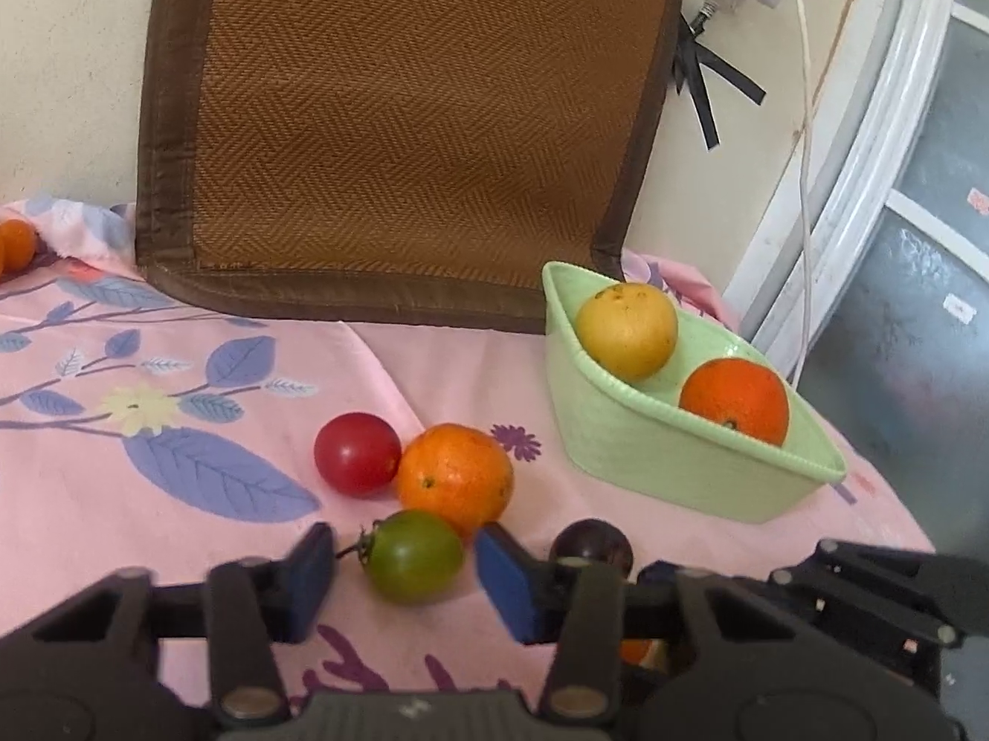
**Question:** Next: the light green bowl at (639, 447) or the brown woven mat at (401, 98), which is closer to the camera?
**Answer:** the light green bowl

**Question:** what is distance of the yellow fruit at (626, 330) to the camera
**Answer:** 29.9 centimetres

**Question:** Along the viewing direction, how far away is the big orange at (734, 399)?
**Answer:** 24.4 centimetres

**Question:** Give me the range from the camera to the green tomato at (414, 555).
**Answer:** 15.2 centimetres

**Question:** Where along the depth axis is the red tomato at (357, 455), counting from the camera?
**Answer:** 18.1 centimetres

